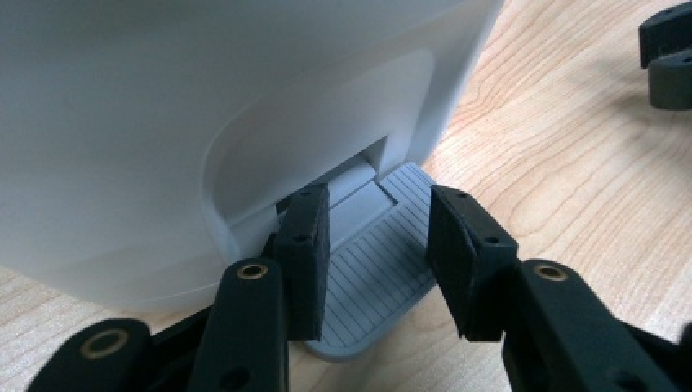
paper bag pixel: Not in view.
ribbed grey pedal position in the image: (371, 270)
true distance the point at (266, 175) to the point at (557, 249) (mm): 110
depth to the point at (495, 234) (mm): 72
